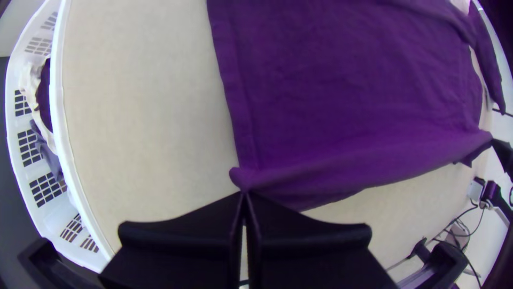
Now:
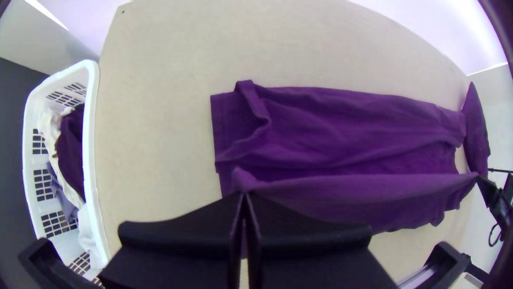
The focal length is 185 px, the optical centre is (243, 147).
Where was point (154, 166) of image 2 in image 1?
[124, 20]
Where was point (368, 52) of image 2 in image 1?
out of view
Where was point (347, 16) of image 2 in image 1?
out of view
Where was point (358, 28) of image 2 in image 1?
out of view
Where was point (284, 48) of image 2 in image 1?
out of view
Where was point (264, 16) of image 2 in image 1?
out of view
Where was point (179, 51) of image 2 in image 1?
out of view
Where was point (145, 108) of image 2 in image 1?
out of view
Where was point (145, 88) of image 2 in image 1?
out of view
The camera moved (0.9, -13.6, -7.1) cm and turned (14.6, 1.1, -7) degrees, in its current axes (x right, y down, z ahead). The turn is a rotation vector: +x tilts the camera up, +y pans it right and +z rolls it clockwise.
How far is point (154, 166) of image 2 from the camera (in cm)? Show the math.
Match in image 1: (124, 20)
Lens distortion: too large to triangulate
Estimated depth ≈ 22.9 cm
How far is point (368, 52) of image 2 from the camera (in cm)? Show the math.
Match in image 1: out of view, so can't triangulate
Estimated depth ≈ 23.1 cm
